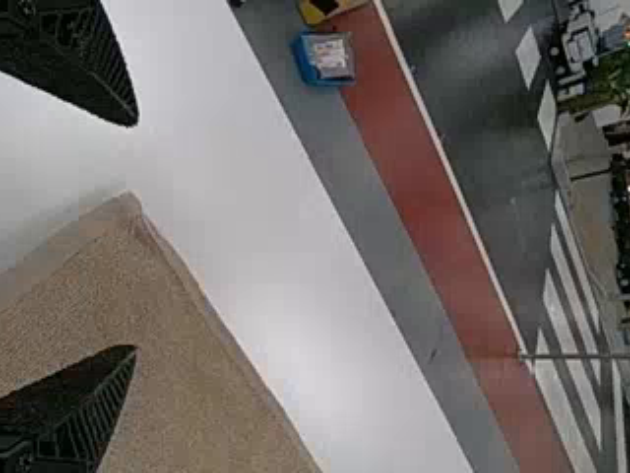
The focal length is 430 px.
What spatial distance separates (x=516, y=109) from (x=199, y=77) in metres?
5.368

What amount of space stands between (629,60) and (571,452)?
7.008 metres

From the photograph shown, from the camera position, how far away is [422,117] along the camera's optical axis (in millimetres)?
2756

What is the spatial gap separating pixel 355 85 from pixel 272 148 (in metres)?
1.927

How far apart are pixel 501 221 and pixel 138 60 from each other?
371.1 cm

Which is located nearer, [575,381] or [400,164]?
[400,164]

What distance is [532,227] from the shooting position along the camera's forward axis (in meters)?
4.362

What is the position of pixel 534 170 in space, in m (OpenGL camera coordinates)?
(2.565, 0.773, -5.005)

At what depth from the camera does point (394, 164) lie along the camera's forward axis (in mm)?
2332

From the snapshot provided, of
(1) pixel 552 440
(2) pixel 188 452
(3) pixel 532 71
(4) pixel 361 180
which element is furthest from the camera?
(3) pixel 532 71

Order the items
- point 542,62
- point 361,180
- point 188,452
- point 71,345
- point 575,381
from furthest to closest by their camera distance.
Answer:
point 542,62, point 575,381, point 361,180, point 188,452, point 71,345

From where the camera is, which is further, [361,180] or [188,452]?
[361,180]

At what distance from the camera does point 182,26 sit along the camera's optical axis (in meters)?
0.340

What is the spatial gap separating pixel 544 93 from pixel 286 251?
299.02 inches

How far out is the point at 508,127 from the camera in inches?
175.54

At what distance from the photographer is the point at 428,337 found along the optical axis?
2232 mm

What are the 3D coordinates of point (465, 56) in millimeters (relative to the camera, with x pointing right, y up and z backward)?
(1347, 1615, -3815)

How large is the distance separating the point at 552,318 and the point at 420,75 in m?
2.880

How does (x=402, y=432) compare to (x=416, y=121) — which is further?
(x=416, y=121)

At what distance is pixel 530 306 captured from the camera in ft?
12.406

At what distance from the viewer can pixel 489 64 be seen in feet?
14.330

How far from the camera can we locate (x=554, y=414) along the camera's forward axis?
12.077 feet

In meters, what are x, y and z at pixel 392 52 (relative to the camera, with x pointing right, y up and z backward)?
(0.478, 1.135, -2.622)
